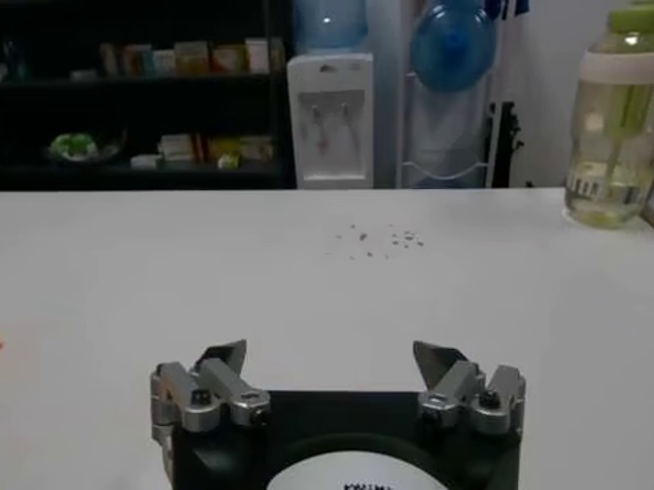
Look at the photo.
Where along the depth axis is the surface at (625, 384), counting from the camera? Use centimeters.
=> 32.0 cm
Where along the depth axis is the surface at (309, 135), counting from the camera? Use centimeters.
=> 160.1 cm
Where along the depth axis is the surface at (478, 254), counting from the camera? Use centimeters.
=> 48.6 cm
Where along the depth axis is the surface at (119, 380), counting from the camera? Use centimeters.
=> 34.4 cm
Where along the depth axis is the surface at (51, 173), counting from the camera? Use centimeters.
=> 191.5 cm
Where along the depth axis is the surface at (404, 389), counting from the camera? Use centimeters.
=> 32.5 cm
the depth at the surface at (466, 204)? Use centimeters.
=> 60.3 cm
